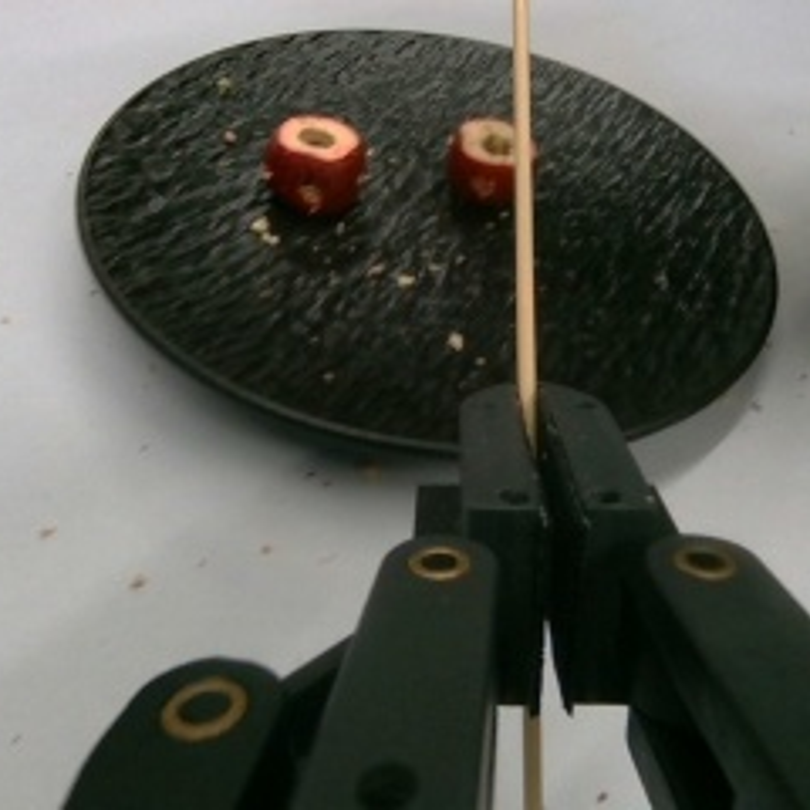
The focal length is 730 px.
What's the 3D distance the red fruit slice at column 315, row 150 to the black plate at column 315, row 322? 0.058 meters
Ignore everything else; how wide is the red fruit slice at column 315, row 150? 0.030 meters
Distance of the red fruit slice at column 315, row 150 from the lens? 0.215 meters
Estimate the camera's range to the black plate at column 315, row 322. 0.193 meters
